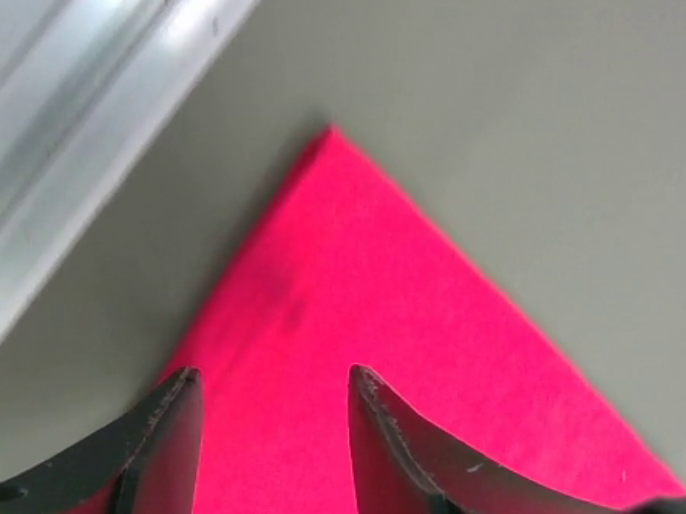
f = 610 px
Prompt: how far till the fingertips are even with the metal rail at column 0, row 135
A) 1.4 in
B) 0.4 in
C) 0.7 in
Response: A

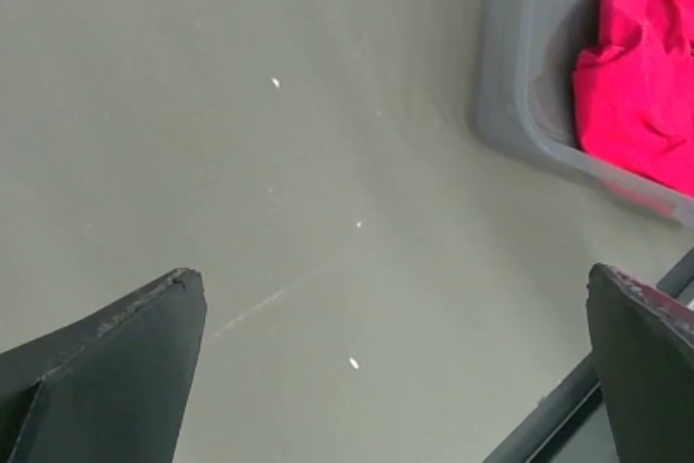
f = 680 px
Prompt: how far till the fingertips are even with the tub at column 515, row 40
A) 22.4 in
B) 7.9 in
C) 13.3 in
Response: C

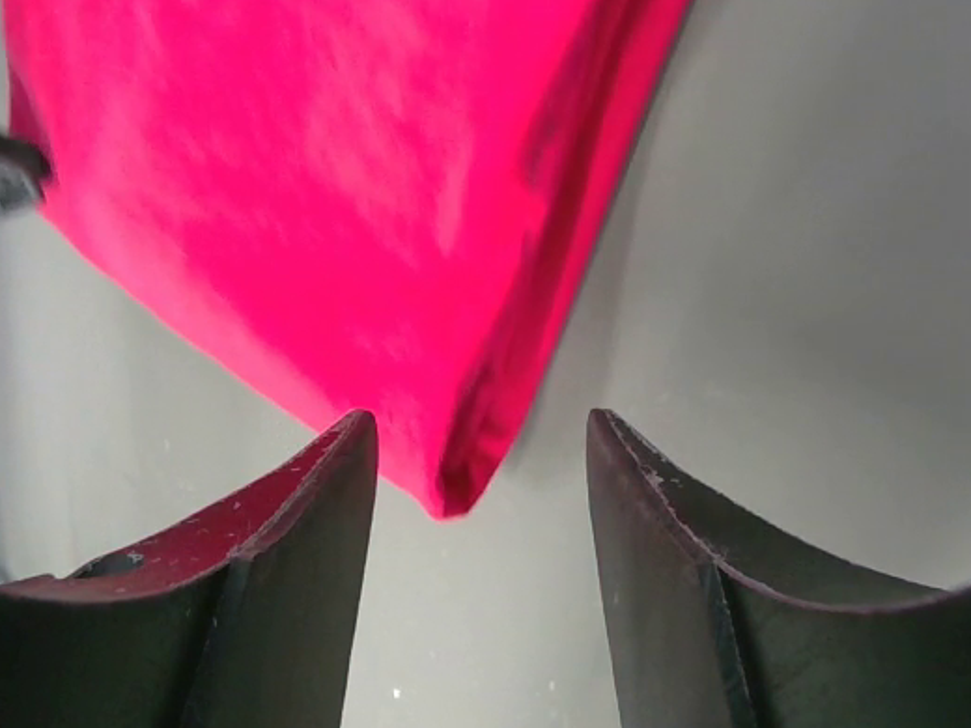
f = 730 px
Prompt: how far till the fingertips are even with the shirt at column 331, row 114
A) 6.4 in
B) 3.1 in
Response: B

